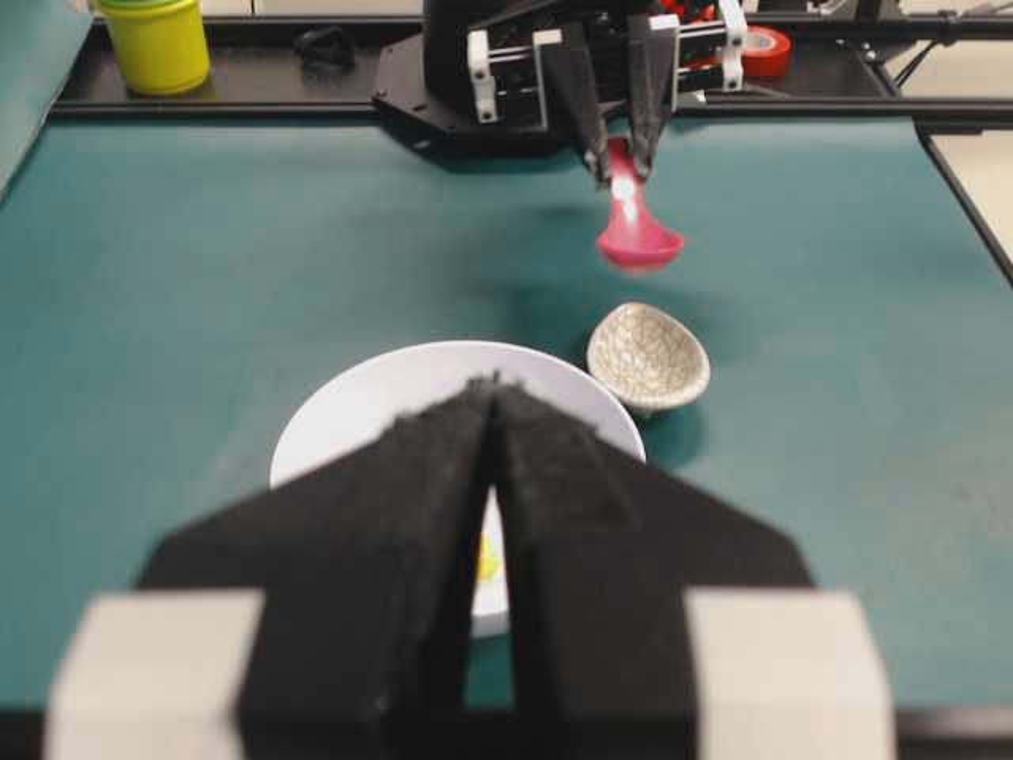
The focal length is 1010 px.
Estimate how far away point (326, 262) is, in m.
0.58
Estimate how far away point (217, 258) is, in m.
0.58
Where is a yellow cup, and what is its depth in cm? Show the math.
Pixel: (155, 40)
Edge pixels: (114, 48), (208, 48)
Size in pixels = 208 − 114 = 94 px
Physical size ≈ 6.5 cm
Distance = focal length × physical size ÷ size in pixels = 1010 × 6.5 ÷ 94 = 69.8 cm
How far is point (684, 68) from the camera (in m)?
0.47
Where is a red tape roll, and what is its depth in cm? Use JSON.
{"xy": [771, 48], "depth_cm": 76.3}
